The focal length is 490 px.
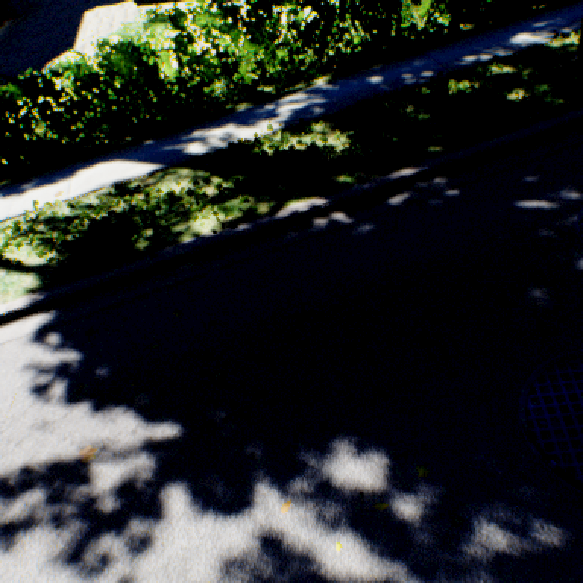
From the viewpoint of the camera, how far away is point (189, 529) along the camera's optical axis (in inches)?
129

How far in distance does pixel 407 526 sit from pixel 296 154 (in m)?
4.73

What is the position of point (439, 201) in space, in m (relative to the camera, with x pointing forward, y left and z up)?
(5.18, -1.62, 0.97)

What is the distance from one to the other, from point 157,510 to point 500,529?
7.50 feet

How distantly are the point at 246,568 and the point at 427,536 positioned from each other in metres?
1.13

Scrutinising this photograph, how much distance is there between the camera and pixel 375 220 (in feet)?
17.1

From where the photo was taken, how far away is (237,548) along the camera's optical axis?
3087 millimetres

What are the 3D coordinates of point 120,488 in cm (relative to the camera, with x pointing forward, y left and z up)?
(365, 124, -146)

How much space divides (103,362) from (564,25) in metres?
8.16

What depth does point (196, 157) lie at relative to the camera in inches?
279

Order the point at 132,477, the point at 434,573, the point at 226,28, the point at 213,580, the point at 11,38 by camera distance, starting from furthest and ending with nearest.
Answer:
the point at 11,38 > the point at 226,28 > the point at 132,477 > the point at 213,580 > the point at 434,573

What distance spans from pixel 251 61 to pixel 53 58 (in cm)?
671

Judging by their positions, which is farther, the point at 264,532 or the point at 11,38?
the point at 11,38

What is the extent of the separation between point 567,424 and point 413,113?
472cm

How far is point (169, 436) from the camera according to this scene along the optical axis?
3.87 metres

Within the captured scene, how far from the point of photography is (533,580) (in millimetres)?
2508

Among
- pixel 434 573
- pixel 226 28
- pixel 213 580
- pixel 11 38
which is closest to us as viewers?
pixel 434 573

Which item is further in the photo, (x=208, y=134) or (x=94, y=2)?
(x=94, y=2)

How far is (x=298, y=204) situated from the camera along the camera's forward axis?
5591mm

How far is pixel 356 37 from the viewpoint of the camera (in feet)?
28.2

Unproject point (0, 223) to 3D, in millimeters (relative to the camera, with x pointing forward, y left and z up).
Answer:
(7004, 3891, 893)

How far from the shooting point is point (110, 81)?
838 centimetres

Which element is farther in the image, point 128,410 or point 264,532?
point 128,410
